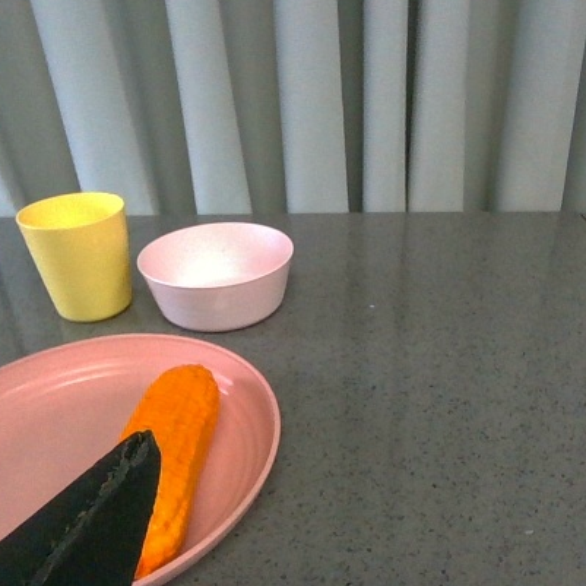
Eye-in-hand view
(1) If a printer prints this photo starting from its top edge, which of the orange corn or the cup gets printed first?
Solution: The cup
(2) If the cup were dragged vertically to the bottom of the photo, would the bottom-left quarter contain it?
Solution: Yes
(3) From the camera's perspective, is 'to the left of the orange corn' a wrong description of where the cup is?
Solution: No
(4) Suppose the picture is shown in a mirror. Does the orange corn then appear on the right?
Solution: Yes
